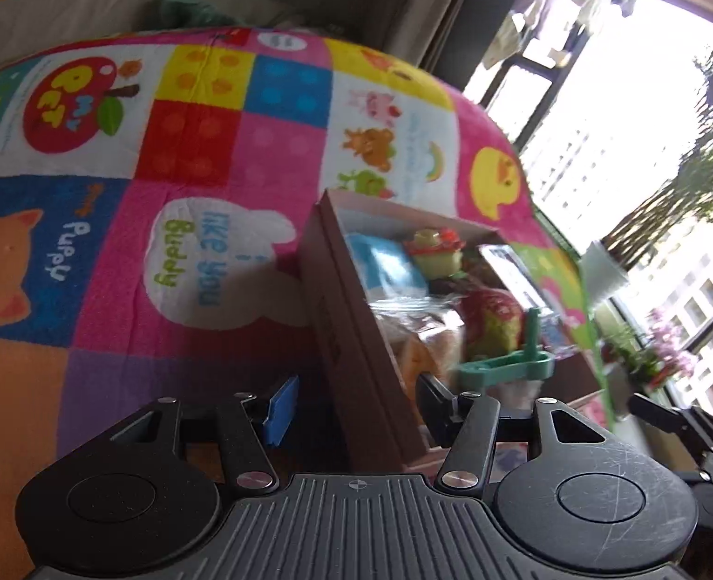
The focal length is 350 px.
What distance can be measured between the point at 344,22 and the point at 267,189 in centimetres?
85.2

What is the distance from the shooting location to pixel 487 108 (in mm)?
2720

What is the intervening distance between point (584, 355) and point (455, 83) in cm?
98.3

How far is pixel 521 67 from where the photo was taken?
2.249 m

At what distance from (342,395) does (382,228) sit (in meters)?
0.148

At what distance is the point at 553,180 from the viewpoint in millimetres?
2220

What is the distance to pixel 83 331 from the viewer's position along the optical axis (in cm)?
16.3

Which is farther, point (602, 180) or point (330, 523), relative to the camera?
point (602, 180)

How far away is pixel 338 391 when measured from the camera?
7.78 inches

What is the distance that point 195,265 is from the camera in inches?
9.33

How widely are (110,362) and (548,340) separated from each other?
29.2 cm

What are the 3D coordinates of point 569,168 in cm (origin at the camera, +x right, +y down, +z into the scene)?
(154.0, -88.7, 207.3)

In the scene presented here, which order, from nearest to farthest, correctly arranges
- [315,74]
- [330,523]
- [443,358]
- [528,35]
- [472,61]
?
[330,523] → [443,358] → [315,74] → [472,61] → [528,35]

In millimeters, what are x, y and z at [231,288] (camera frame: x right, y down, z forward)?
(-88, -1, 237)

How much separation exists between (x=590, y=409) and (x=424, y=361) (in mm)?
279

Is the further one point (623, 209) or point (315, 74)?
point (623, 209)

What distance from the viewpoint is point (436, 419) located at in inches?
4.16

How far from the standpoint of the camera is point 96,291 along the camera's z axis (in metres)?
0.184

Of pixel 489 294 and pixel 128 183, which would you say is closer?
pixel 489 294

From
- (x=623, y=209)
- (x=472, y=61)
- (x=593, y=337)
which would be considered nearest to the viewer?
(x=593, y=337)

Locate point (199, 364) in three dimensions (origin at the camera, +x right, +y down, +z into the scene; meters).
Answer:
(-0.092, 0.043, 0.188)

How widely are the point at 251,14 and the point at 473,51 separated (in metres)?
0.662

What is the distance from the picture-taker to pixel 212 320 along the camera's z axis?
0.213m
